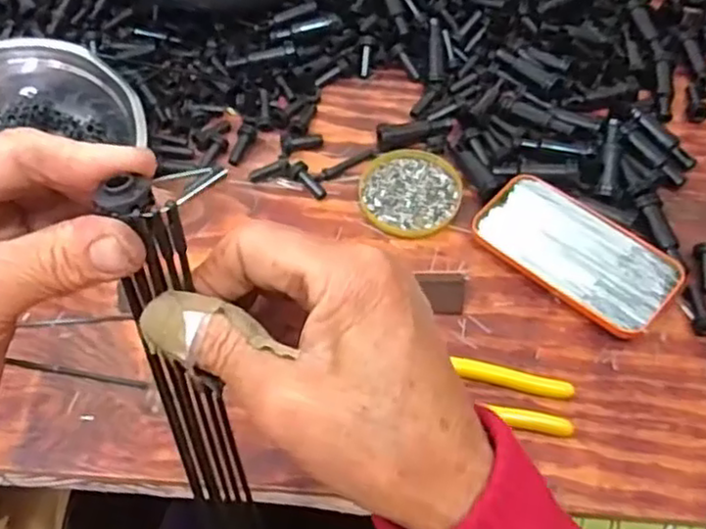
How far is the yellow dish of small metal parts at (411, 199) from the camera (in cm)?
58.9
